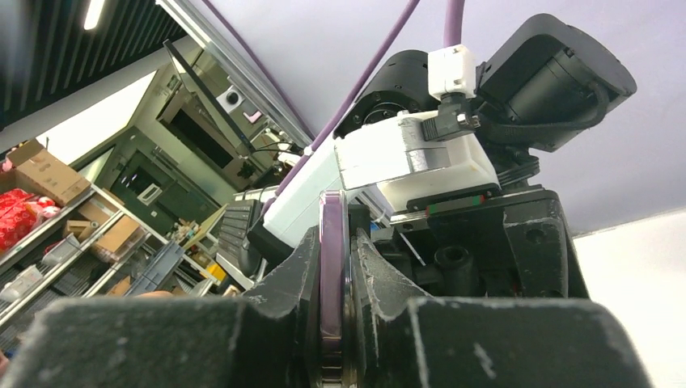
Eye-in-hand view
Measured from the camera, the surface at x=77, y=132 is 383.6 cm away.
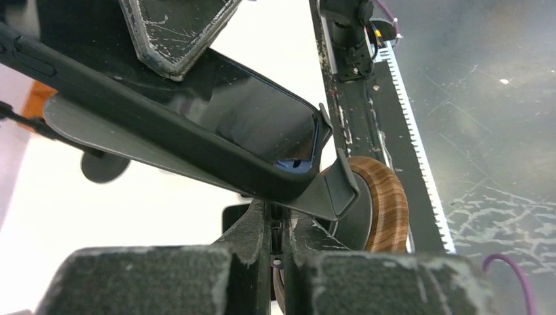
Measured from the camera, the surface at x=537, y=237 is 40.6 cm away.
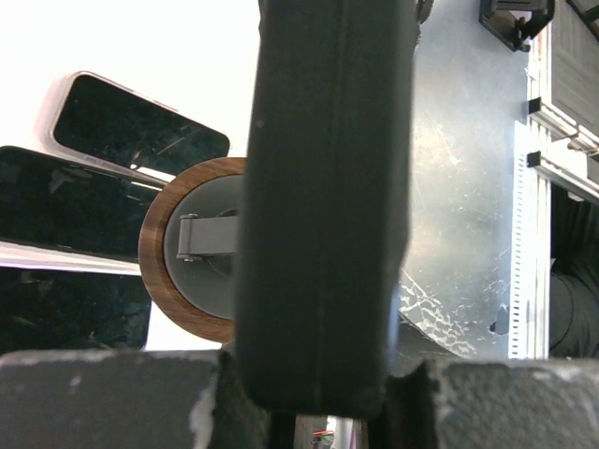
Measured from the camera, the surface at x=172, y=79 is 41.8 cm away.
